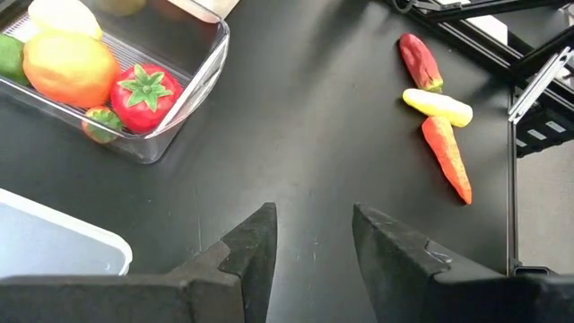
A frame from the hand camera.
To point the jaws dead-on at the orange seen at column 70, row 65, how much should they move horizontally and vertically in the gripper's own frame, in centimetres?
Left by 20.6 cm and up by 5.0 cm.
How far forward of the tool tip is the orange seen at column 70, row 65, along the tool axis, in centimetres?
~17.4 cm.
